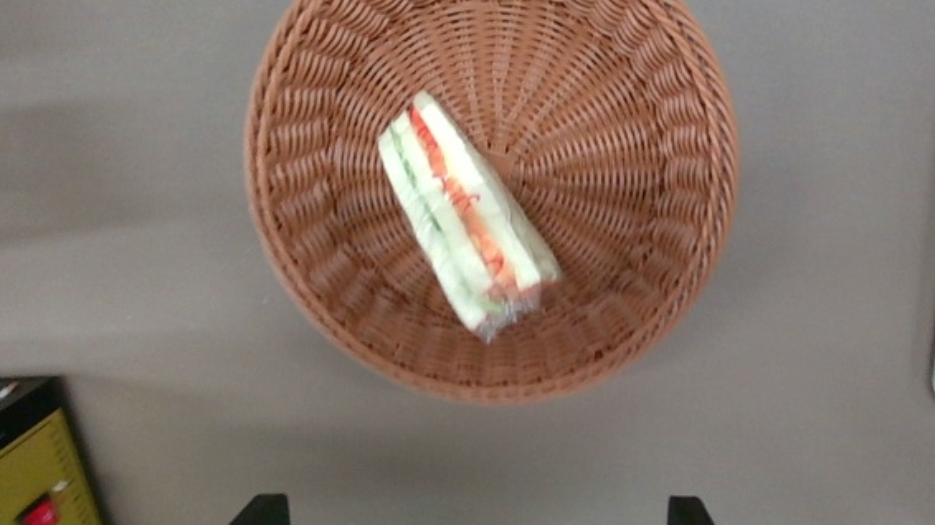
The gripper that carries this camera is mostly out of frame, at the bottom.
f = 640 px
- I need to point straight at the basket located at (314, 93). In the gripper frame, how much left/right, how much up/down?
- You'd move 4.7 inches to the left and 5.5 inches up.
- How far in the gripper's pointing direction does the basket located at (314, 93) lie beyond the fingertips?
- That'd be 10.0 inches.
